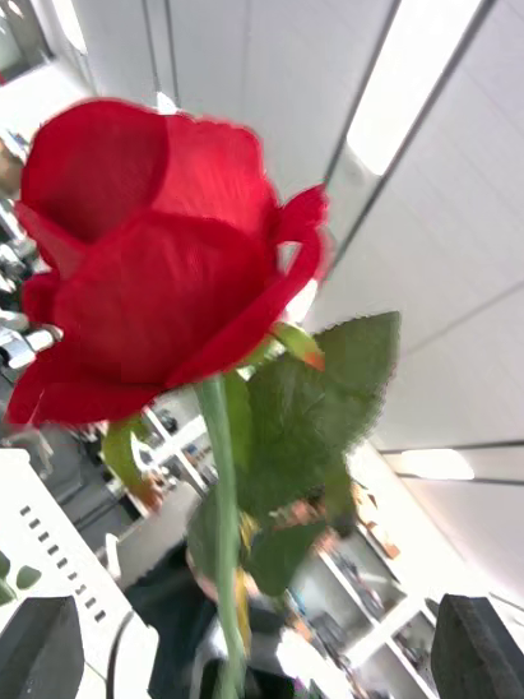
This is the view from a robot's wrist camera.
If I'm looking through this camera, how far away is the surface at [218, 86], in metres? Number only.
3.798
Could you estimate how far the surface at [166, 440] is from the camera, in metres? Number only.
5.465
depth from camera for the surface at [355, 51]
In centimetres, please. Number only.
251.6
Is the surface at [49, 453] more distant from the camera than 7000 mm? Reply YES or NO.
NO
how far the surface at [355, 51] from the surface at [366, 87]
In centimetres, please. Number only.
17.5
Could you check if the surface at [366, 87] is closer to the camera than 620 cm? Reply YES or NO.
YES
